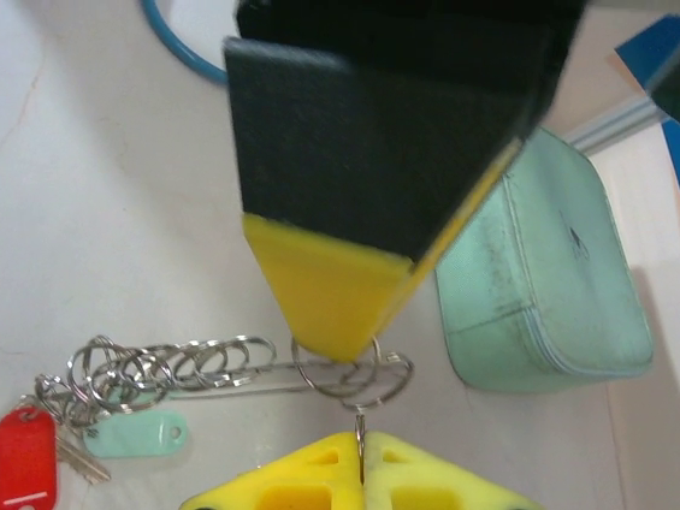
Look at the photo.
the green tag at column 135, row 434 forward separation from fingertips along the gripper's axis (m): 0.104
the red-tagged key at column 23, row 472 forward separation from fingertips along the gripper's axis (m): 0.069
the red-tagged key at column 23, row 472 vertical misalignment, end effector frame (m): down: 0.083
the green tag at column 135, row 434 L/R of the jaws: left
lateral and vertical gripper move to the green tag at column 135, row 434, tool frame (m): left: 0.110, then down: 0.096
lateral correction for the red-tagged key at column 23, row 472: left
